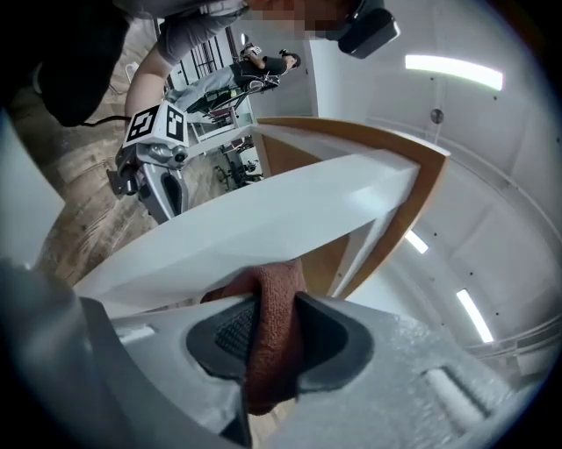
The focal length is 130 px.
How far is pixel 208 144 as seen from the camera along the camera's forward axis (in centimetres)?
56.9

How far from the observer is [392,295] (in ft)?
7.814

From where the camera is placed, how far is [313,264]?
64.6cm

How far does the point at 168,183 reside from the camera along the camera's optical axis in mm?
196

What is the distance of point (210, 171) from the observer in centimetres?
229.0

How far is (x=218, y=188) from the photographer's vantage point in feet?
8.288

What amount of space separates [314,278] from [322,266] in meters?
0.249

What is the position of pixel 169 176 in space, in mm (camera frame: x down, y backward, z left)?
(-90, -189, 208)

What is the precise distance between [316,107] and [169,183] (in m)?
2.714

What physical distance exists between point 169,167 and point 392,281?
4.044 meters

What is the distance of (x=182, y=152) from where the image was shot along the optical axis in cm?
18.5

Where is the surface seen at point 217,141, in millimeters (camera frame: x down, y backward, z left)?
(-435, -572, 339)

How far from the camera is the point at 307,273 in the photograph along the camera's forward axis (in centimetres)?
85.0

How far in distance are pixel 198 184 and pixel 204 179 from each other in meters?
0.390
